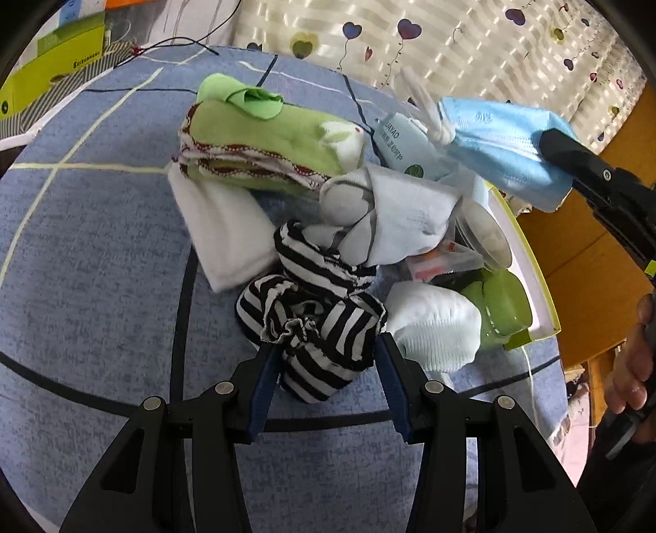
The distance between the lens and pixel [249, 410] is 2.8 in.
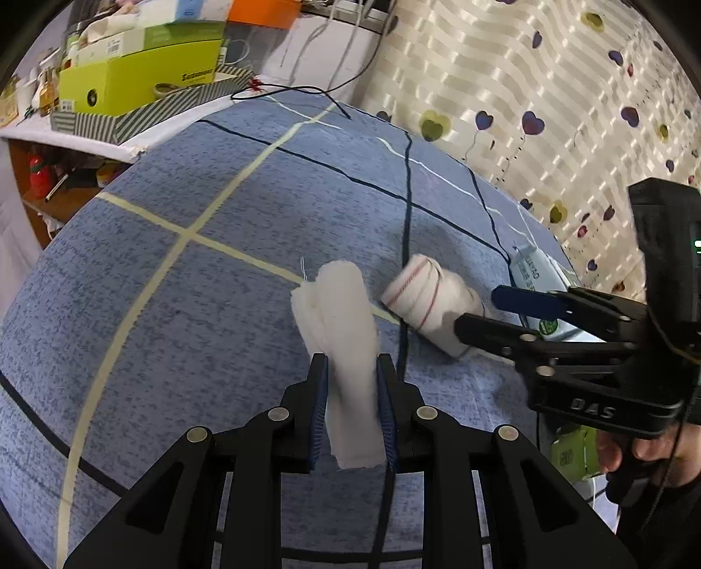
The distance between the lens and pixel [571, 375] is 3.0 in.
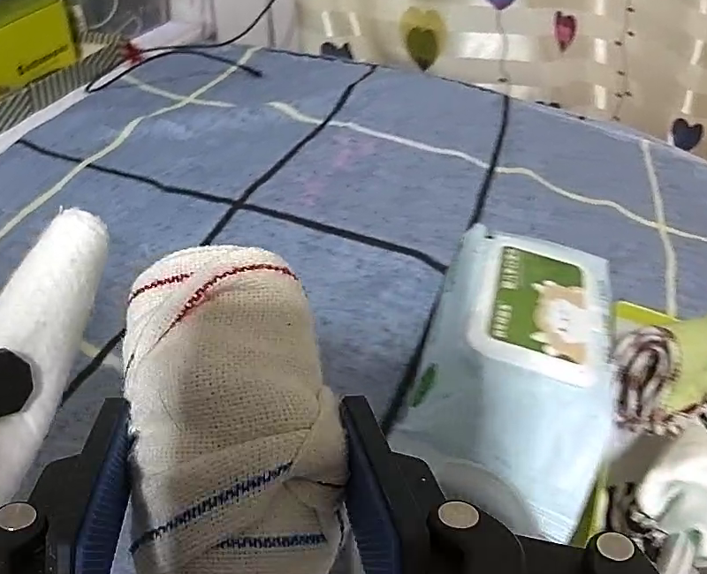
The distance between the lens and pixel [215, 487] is 3.6 in.
